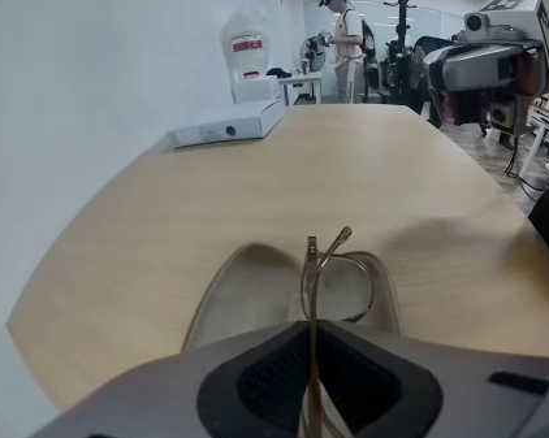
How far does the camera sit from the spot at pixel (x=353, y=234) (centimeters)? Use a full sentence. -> The estimated depth of the spot at pixel (x=353, y=234) from the camera is 22.7 centimetres.
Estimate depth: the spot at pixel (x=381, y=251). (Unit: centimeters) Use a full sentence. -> Seen from the camera, the spot at pixel (x=381, y=251) lies at a depth of 20.0 centimetres.
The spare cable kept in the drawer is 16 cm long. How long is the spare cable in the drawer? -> 16 cm
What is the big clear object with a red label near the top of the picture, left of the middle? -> a water bottle
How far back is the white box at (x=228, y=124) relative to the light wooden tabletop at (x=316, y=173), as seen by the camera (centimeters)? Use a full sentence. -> Along the optical axis, the white box at (x=228, y=124) is offset behind the light wooden tabletop at (x=316, y=173) by 15.7 centimetres.
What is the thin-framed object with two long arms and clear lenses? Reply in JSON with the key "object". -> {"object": "glasses"}
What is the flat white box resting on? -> the wooden tabletop
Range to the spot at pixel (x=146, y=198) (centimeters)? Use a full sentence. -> Relative to the camera, the spot at pixel (x=146, y=198) sits at a depth of 41.2 centimetres.
